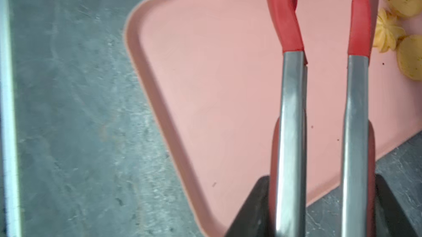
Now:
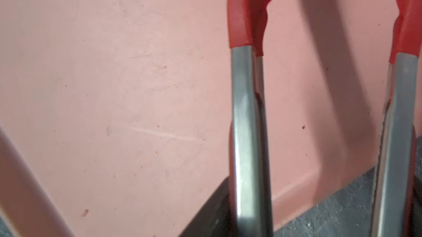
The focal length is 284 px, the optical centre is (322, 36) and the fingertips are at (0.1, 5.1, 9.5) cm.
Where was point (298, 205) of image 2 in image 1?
[329, 186]
